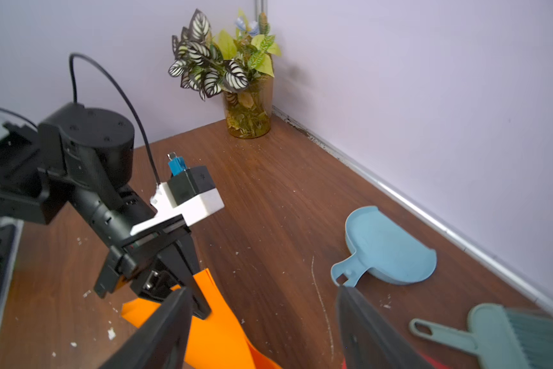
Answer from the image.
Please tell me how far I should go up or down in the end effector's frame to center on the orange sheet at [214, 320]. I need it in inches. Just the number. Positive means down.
5.5

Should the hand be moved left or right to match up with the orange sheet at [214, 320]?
left

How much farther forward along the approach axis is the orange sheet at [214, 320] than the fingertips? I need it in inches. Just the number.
3.1

